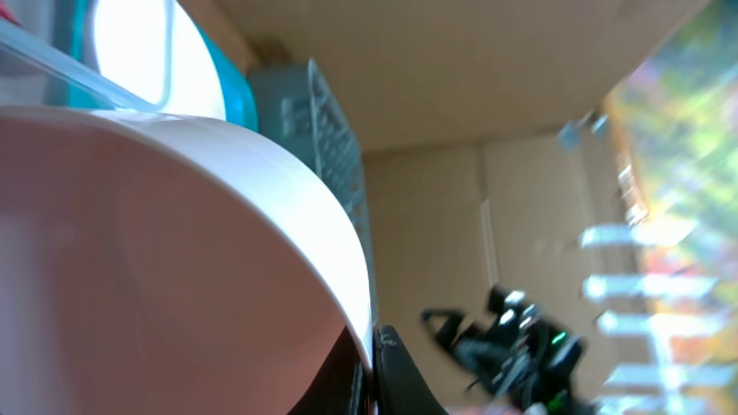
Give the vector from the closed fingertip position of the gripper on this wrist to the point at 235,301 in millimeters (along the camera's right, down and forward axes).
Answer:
(-47, -1, 38)

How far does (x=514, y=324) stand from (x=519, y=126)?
73.7cm

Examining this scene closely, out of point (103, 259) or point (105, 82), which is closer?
point (103, 259)

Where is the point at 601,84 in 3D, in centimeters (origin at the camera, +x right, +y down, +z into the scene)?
(55.1, -29.7, 88.5)

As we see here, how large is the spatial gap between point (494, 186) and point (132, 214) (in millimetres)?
1145

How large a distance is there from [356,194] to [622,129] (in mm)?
849

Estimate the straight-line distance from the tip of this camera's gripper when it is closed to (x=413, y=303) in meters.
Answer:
1.074

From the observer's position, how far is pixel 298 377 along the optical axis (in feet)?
0.417

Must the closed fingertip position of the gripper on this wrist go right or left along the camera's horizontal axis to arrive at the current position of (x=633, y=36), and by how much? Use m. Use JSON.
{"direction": "right", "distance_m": 0.502}

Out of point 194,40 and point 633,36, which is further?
point 633,36

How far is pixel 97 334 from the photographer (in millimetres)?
121

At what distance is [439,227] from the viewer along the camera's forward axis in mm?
1168

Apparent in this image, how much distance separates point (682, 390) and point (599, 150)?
27.89 inches

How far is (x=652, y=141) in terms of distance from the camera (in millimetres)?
1131

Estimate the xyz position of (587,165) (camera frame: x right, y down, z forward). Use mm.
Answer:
(666, -134, 1141)

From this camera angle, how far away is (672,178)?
1.105m

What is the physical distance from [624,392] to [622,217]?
1.621 ft

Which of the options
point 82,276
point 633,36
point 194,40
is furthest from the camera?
point 633,36

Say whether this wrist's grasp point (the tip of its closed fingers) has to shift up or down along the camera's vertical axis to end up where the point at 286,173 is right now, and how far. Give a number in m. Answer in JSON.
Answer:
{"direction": "up", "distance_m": 0.042}

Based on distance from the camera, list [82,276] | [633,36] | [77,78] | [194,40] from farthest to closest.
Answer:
[633,36] → [194,40] → [77,78] → [82,276]

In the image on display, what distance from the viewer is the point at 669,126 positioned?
44.56 inches

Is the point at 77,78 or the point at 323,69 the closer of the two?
the point at 77,78

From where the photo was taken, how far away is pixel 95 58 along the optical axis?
0.894 feet

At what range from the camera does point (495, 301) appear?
20.93 inches

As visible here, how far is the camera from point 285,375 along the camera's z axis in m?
0.129

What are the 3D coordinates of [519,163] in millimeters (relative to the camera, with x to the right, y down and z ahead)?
(465, -143, 1167)

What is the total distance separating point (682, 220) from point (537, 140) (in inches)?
18.40
